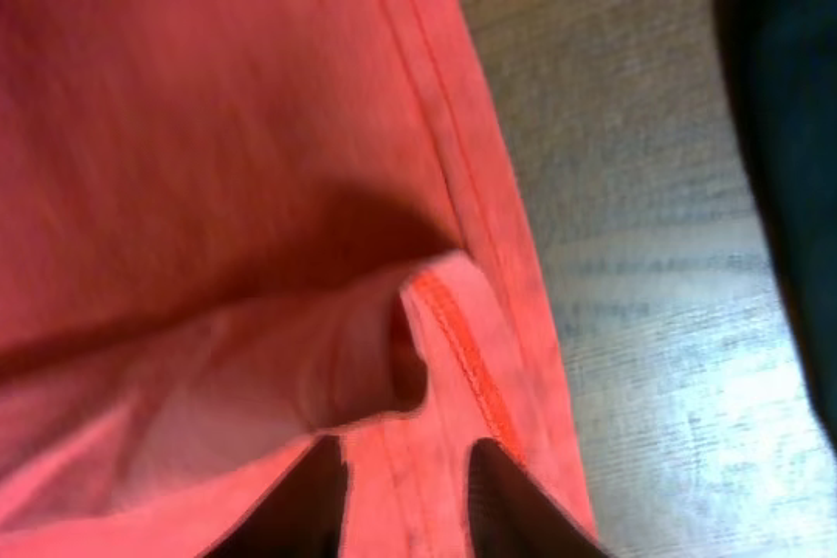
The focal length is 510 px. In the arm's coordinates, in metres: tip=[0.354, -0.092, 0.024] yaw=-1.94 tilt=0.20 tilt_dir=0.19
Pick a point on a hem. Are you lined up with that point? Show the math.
Hem: at (440, 372)
Where the gripper would land: (417, 389)
Offset right in the picture ≈ 0.006 m
Offset up in the picture ≈ 0.004 m
Picture right, in the arm's axes = (cos(yaw), sin(yaw)) = (cos(-1.94), sin(-1.94)) = (-0.361, -0.933)
Picture up, in the arm's axes = (-sin(yaw), cos(yaw)) = (0.933, -0.361)
Move = offset right × picture right + offset up × picture up = 0.006 × (-0.361, -0.933) + 0.004 × (0.933, -0.361) = (0.002, -0.007) m
Target = tip + move = (0.354, -0.092) + (0.002, -0.007) = (0.356, -0.099) m
Distance to move = √(0.002² + (-0.007)²) = 0.007 m
Lined up (within 0.02 m)? 0.007 < 0.02, so yes
